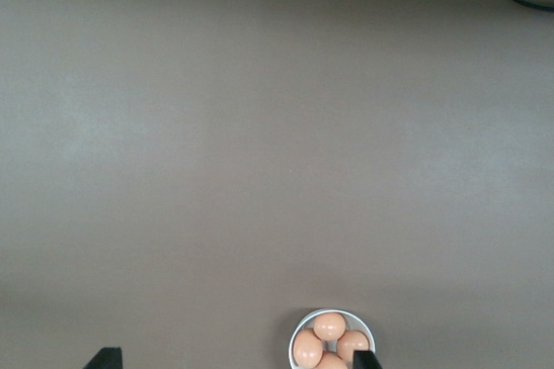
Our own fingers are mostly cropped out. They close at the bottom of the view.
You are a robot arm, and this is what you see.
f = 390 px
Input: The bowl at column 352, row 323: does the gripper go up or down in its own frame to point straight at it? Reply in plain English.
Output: It's down.
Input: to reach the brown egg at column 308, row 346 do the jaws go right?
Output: Yes.
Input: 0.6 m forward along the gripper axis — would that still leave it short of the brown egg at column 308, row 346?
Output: No.
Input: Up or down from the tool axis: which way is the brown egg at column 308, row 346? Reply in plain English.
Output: The gripper should go down.
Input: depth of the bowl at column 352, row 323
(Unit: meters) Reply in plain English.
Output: It's roughly 0.557 m from the lens.
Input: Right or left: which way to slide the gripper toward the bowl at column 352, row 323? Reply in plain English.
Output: Should be right.
